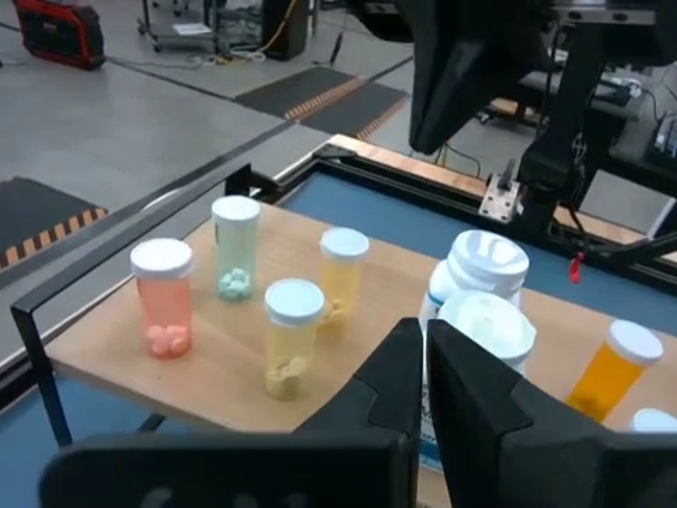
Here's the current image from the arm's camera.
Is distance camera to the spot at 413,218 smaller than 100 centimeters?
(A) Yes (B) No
A
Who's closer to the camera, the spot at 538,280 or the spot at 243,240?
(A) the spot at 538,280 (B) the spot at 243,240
B
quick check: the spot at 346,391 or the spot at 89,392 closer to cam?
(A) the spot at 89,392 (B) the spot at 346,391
B
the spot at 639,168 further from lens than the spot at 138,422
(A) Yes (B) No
A
